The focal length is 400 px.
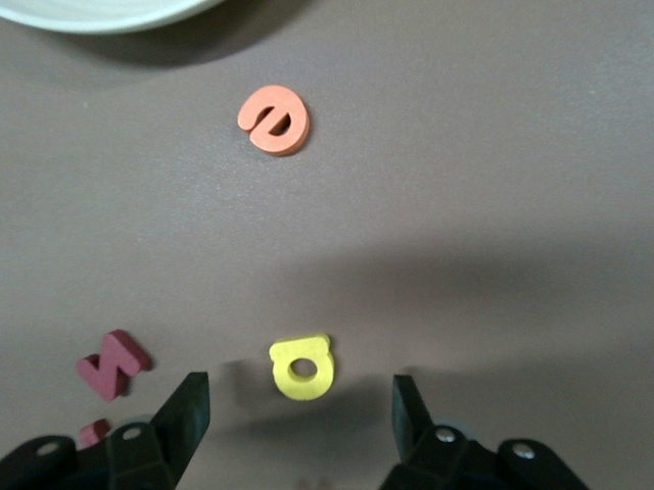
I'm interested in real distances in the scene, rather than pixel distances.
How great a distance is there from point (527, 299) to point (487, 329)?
0.76 inches

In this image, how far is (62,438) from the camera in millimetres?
109

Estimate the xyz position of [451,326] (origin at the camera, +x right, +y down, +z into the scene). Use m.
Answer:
(0.049, 0.032, 0.159)

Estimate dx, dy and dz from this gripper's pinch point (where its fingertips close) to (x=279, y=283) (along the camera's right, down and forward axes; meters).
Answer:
(-0.010, -0.045, 0.000)

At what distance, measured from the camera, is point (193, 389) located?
0.138 meters

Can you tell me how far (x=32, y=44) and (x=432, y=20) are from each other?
0.166 meters

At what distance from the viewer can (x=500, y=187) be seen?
0.153 m

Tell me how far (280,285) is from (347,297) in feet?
0.093

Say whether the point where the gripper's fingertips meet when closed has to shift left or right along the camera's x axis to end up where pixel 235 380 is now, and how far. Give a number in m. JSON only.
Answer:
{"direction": "left", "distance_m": 0.029}

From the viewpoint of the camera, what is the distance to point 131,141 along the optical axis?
16.6cm

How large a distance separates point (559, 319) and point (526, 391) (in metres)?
0.032

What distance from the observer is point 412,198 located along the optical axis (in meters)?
0.157

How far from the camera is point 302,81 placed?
0.158 m

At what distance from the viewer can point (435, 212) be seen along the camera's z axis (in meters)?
0.157

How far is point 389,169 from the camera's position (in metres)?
0.157

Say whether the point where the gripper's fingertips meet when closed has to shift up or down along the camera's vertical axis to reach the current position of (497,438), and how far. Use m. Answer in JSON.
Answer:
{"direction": "down", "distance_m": 0.019}

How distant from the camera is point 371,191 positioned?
6.23 inches

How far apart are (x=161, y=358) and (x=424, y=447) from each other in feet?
0.388

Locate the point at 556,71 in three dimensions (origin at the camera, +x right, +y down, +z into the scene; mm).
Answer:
(86, -67, 149)

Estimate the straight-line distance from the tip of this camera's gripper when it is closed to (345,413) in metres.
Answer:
0.020

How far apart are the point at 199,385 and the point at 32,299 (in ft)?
0.310

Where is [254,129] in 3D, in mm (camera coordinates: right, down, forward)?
(-29, -46, 153)
